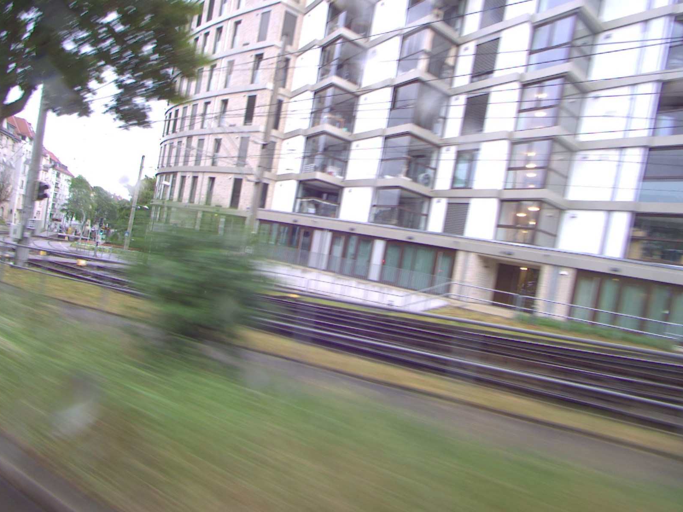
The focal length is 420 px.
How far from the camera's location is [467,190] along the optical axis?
23166 mm

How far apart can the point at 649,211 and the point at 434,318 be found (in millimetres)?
11397

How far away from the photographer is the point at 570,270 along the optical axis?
19523 millimetres

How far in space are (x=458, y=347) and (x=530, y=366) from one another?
4.96ft

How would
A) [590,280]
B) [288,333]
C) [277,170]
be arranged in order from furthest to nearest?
[277,170] > [590,280] > [288,333]

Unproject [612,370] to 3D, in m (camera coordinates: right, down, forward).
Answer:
(6.50, 2.65, 10.34)

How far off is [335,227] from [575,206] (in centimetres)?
1239

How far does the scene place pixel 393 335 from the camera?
1040 centimetres

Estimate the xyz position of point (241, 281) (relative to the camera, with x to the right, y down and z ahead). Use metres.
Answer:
(-0.77, 0.19, 3.20)

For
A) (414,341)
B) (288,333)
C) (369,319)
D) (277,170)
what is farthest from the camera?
(277,170)

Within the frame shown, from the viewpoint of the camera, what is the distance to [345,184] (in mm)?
26979

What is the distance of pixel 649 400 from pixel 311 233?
20445 millimetres

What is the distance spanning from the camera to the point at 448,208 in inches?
949

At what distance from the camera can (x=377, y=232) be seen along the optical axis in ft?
77.5

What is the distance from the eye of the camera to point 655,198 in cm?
1919

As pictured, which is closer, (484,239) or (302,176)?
(484,239)

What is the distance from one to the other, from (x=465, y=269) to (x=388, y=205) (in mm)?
5624

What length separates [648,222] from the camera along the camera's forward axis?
20.7m

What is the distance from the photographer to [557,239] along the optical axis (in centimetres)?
2181

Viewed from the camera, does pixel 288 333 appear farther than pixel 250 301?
Yes

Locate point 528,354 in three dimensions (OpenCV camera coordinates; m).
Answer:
(4.33, 2.21, 9.92)

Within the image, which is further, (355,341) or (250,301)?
(355,341)

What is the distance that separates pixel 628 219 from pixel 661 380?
13.4 meters
